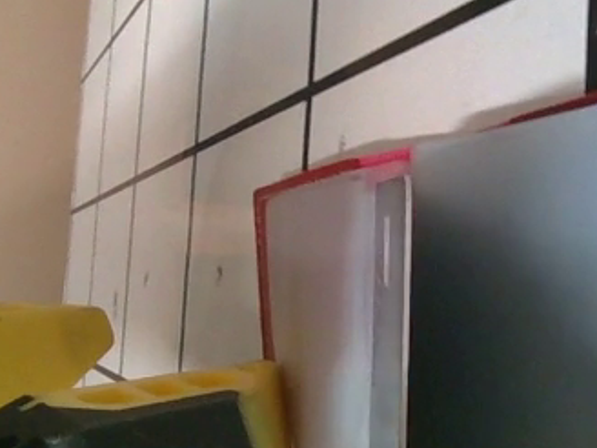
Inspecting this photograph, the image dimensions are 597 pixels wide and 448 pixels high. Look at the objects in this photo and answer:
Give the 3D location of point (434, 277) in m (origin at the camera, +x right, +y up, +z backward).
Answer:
(0.023, -0.009, -0.122)

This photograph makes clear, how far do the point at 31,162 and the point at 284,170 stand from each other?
1.500ft

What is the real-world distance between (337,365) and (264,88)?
0.11 metres

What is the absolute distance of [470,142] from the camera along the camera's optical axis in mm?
115

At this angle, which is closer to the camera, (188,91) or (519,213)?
(519,213)

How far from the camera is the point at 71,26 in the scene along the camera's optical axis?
63.2cm

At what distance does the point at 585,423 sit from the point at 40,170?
1.908ft

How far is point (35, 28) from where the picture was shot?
62.4cm

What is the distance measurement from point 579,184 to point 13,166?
0.58 metres

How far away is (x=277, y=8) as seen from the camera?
0.737 ft

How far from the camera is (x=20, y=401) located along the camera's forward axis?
140 millimetres

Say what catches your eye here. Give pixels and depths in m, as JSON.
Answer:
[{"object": "credit card", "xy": [390, 312], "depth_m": 0.131}]

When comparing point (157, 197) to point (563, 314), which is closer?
point (563, 314)

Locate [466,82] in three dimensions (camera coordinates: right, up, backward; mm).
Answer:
(32, 26, -133)

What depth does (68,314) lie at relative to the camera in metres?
0.25

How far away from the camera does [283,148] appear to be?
0.686 ft

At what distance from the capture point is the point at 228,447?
0.468ft

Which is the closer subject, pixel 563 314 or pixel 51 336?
pixel 563 314
